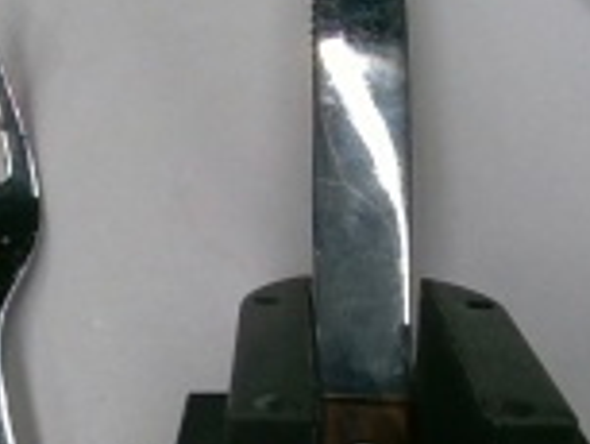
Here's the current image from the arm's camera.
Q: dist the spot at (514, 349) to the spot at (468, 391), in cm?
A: 0.9 cm
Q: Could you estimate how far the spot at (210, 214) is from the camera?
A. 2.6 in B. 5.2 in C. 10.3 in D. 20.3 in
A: B
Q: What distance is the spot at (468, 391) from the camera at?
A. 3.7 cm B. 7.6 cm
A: B
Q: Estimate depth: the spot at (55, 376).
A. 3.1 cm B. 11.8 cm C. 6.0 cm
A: B
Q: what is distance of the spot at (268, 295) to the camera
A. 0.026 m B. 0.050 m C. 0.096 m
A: C
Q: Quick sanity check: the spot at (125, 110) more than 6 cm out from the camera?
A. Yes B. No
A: A
